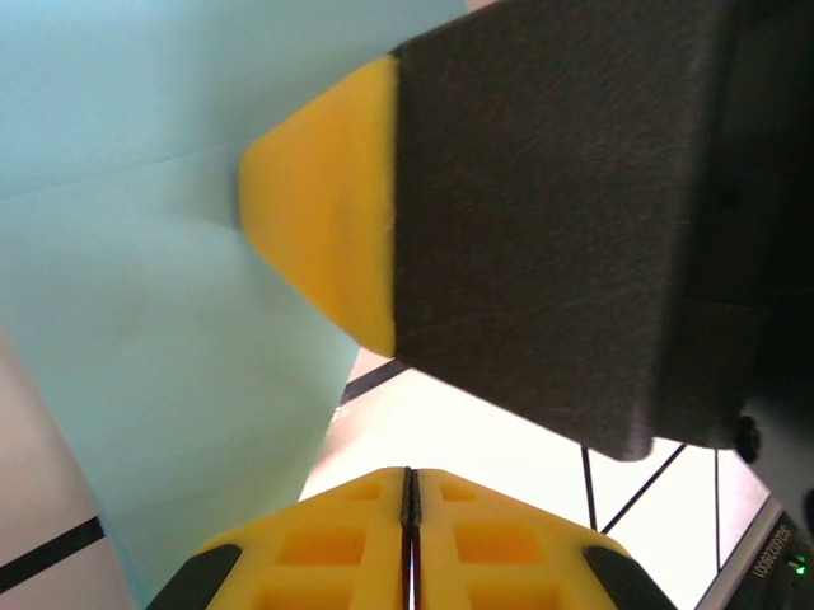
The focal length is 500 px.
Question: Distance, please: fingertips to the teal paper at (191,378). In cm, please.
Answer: Around 4 cm to the teal paper at (191,378).

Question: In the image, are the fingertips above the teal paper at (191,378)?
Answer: No.

